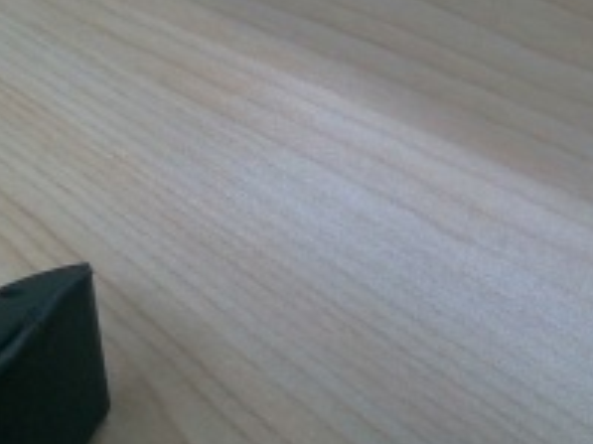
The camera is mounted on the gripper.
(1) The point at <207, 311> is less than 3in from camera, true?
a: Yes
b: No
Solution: b
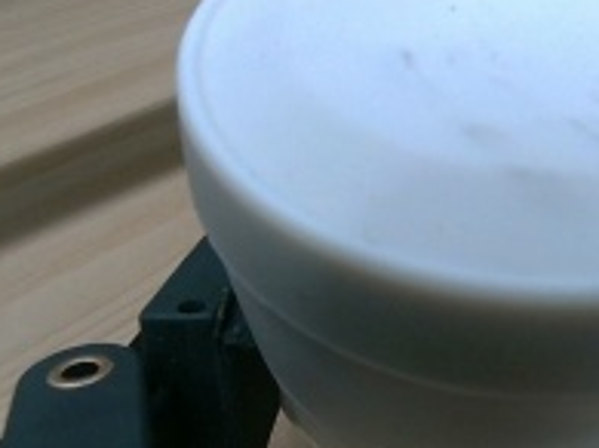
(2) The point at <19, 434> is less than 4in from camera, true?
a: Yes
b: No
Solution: a
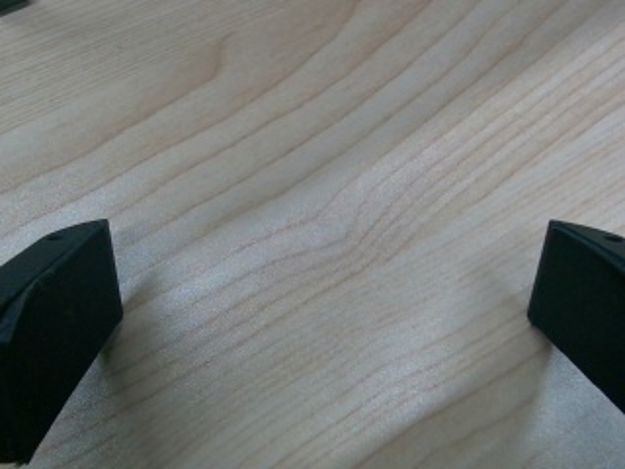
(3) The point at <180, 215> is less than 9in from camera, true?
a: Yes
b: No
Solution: a
